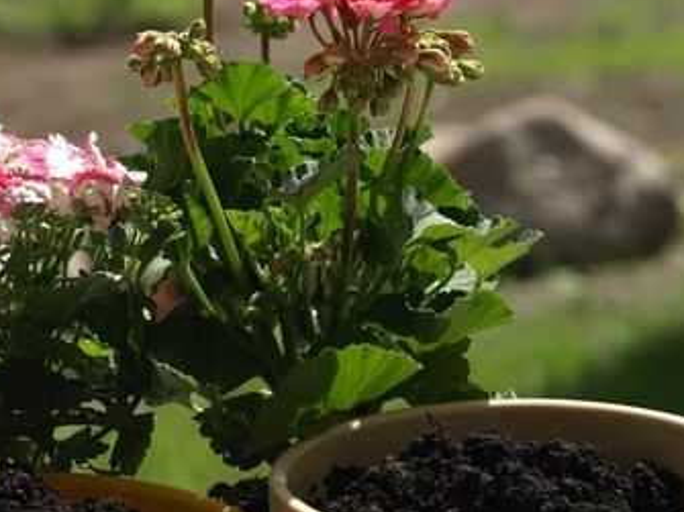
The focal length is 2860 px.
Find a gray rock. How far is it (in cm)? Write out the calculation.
Position in the image: (566, 180)
Endpoints: (440, 131), (678, 227)
Apparent size = √((678 - 440)² + (227 - 131)²) = 257 px
Actual size ≈ 32.8 cm
Distance = focal length × actual size / apparent size = 2860 × 32.8 / 257 = 365.0 cm
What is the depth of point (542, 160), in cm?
362.4
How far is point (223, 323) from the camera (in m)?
1.19
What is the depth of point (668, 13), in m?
5.09
